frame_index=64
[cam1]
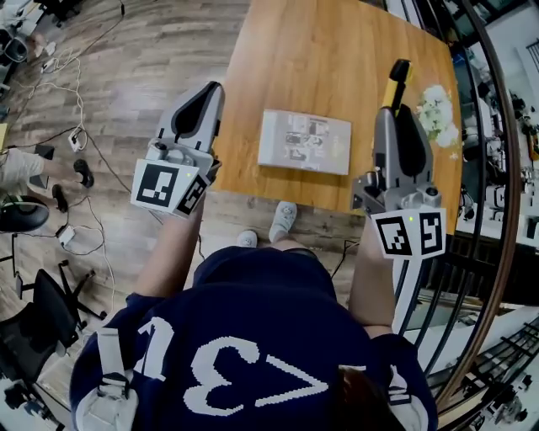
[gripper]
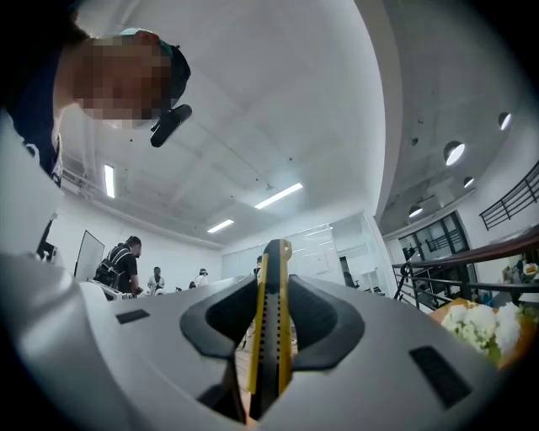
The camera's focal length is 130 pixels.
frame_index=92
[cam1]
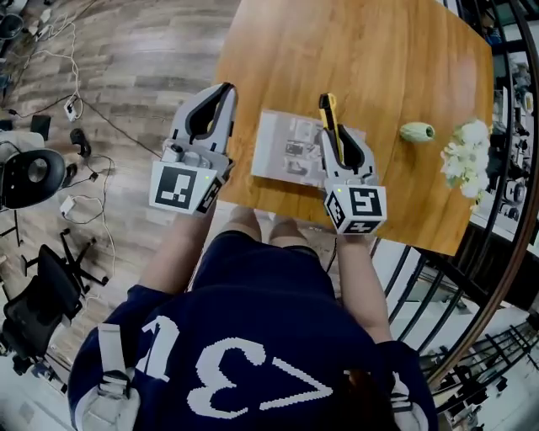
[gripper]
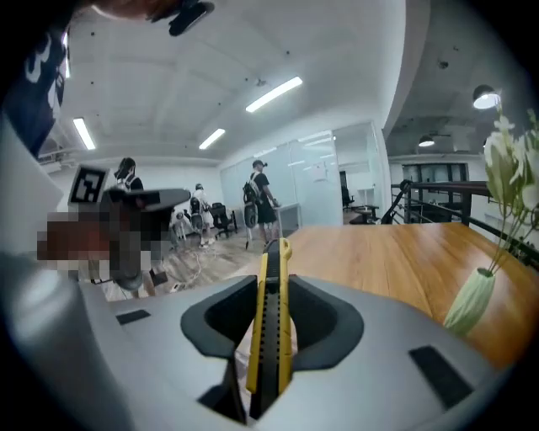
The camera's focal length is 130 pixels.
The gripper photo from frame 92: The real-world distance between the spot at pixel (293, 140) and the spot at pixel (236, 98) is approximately 1.9 m.
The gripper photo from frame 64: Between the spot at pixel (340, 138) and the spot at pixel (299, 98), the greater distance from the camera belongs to the spot at pixel (340, 138).
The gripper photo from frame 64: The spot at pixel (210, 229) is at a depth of 4.0 m.
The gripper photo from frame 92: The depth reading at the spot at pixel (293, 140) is 3.1 m.
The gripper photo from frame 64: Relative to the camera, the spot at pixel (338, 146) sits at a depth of 2.7 m.
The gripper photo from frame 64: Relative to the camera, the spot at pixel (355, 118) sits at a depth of 1.3 m.
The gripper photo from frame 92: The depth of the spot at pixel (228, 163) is 4.8 m.
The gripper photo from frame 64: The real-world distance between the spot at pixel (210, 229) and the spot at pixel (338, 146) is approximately 4.5 m.
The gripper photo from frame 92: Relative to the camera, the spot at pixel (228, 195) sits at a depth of 5.2 m.
